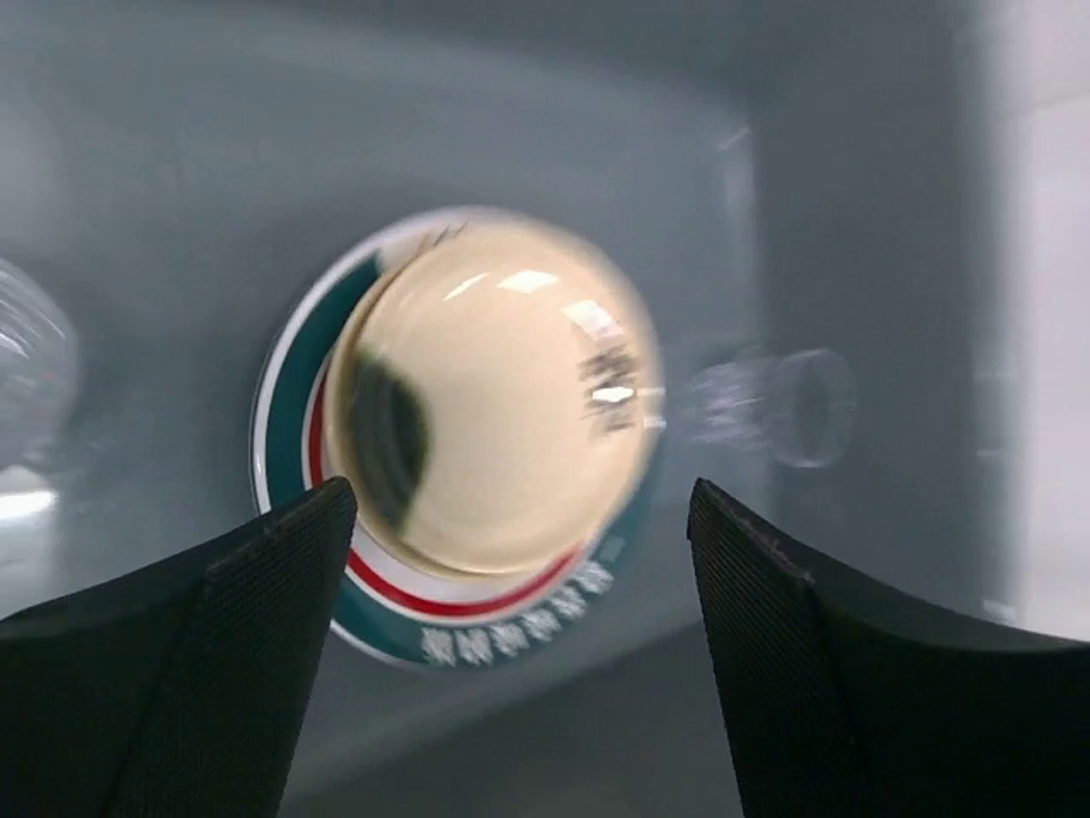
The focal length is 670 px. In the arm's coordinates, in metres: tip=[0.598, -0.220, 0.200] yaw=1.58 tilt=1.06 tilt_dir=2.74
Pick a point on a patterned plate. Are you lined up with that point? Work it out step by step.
Patterned plate: at (411, 617)
Spot straight below the gripper: (325, 470)
Gap right in the picture ~ 0.040 m
Gap up in the picture ~ -0.064 m
Picture right, in the arm's axes = (cos(yaw), sin(yaw)) = (cos(1.58), sin(1.58)) = (-0.009, 1.000)
Picture up, in the arm's axes = (-sin(yaw), cos(yaw)) = (-1.000, -0.009)
Move = gap right * picture right + gap up * picture up = 0.040 * (-0.009, 1.000) + (-0.064) * (-1.000, -0.009) = (0.064, 0.041) m
Target = tip + move = (0.598, -0.220) + (0.064, 0.041) = (0.662, -0.179) m
Length of the move = sqrt(0.064**2 + 0.041**2) = 0.076 m
Lined up (within 0.02 m)? 0.076 >= 0.02, so no
